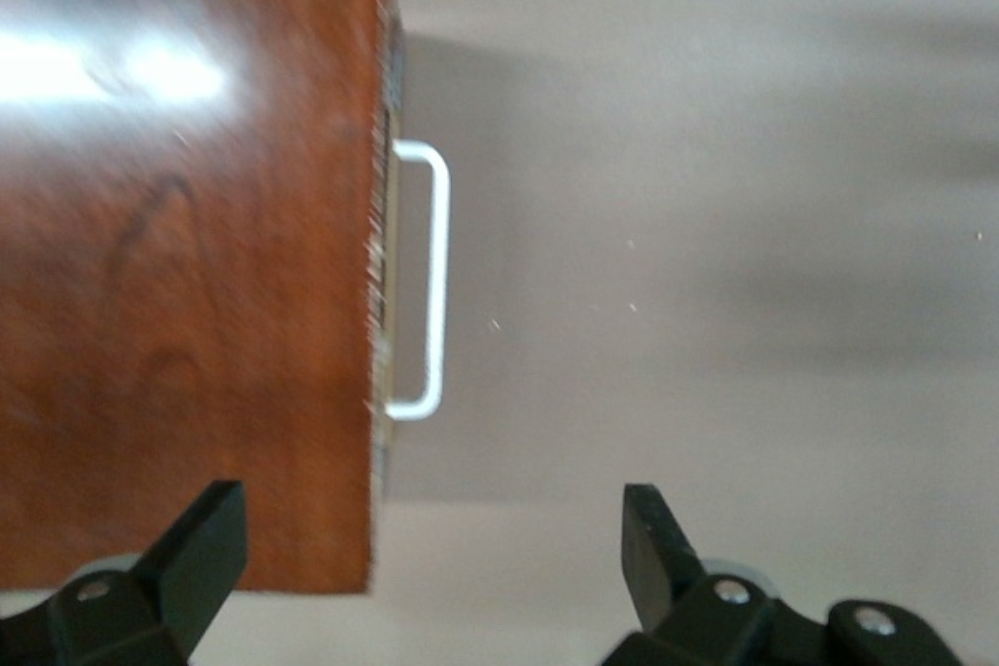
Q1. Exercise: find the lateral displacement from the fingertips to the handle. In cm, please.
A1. 2.6 centimetres left.

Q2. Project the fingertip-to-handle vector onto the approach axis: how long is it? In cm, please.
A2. 21.9 centimetres.

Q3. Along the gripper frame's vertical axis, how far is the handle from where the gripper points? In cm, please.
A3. 11.5 centimetres up.

